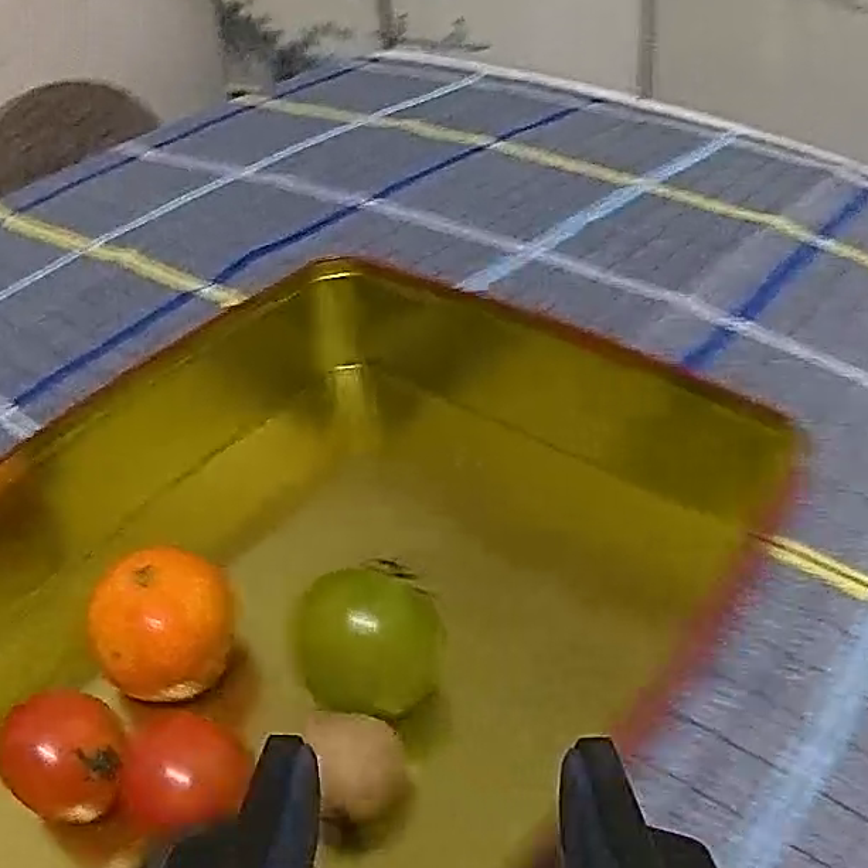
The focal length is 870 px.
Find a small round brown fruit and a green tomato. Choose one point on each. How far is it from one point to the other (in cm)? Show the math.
Small round brown fruit: at (358, 755), depth ≈ 18.5 cm
Green tomato: at (367, 627), depth ≈ 19.5 cm
Gap across the image ≈ 2.7 cm
Depth gap = 19.5 - 18.5 = 1.0 cm
Straight-line distance = √(gap across the image² + depth gap²) = √(2.7² + 1.0²) = 2.9 cm
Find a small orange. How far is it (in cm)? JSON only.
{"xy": [162, 615], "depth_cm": 20.5}
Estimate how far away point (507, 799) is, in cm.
19.7
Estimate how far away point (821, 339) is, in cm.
32.8
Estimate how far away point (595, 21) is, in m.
1.053
